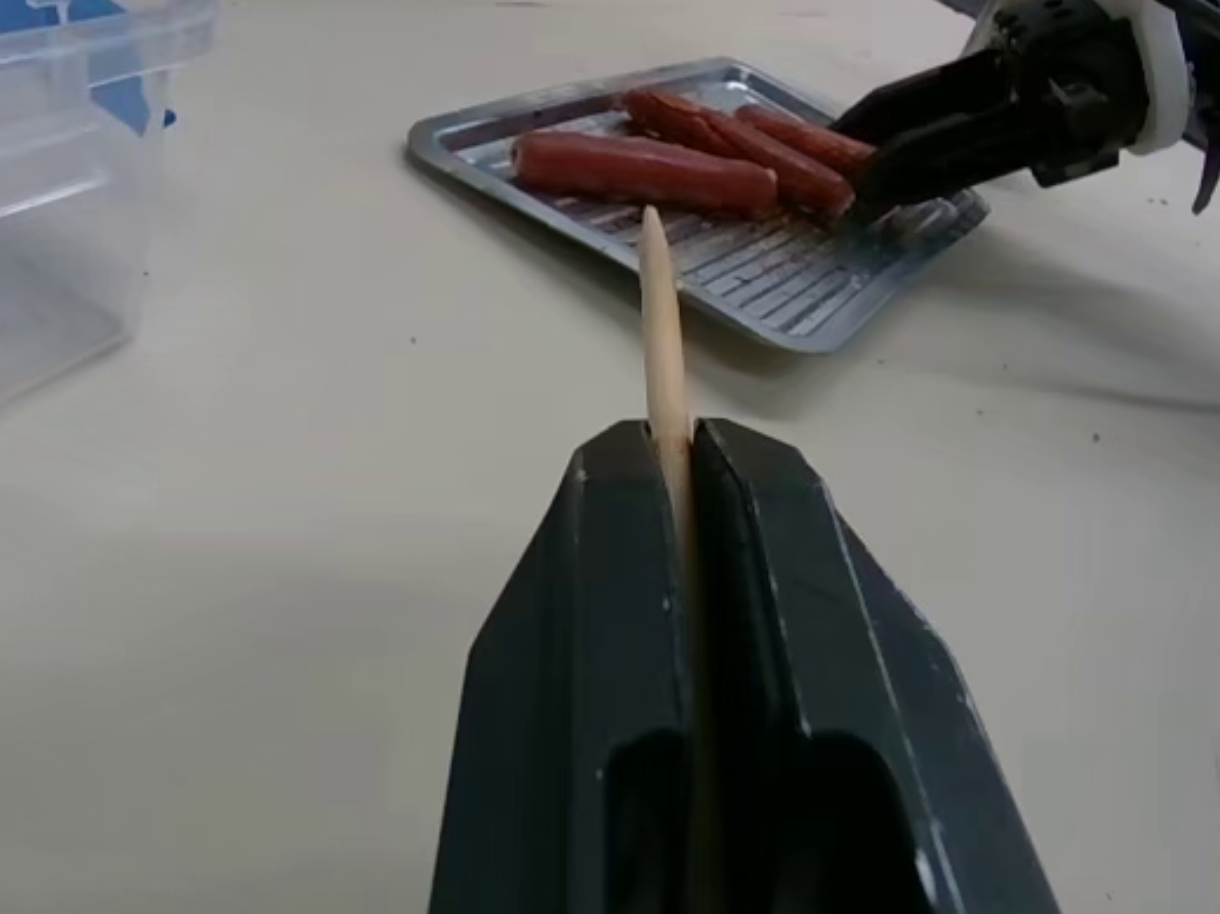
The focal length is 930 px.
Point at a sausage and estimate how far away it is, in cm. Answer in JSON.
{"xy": [638, 170], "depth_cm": 29.6}
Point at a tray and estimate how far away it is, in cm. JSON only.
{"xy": [793, 285], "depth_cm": 29.4}
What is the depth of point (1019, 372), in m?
0.308
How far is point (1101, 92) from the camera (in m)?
0.317
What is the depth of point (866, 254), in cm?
33.2
